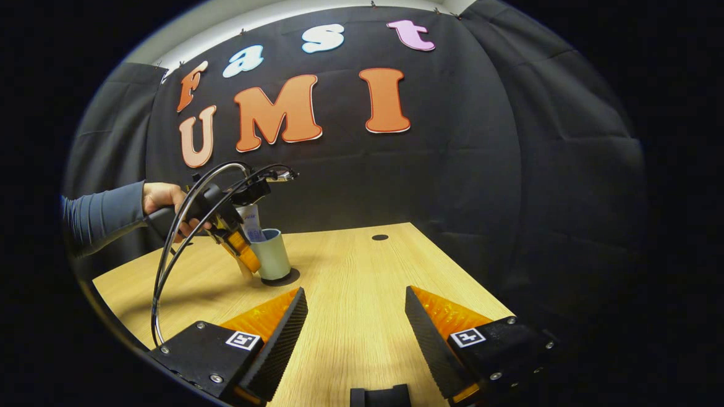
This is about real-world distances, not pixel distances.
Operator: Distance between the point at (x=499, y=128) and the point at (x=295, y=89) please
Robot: 81.6cm.
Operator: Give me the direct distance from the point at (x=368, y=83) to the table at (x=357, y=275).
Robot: 73.2cm.
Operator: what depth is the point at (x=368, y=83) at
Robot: 62.3cm.
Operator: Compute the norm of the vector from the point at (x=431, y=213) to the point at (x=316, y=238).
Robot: 46.9cm.
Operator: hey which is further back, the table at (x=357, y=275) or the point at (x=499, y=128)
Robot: The point at (x=499, y=128).
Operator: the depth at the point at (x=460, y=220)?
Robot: 78.3cm.
